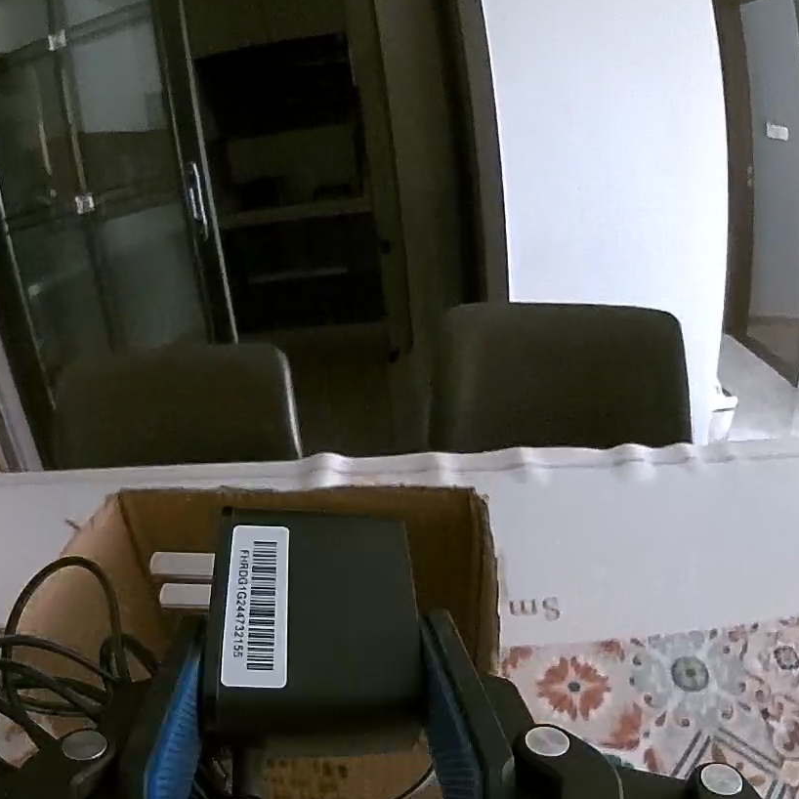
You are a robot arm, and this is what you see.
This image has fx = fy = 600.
Input: Could you check if the box at (136, 523) is to the left or right of the black power adapter in this image?
Output: left
Input: i need to know: does the box at (136, 523) go farther from the camera or closer to the camera when it's moved to the black power adapter?
Output: closer
Input: Would the robot find the black power adapter too wide for its fingers, which open to 8 cm? Answer yes or no.
Output: no
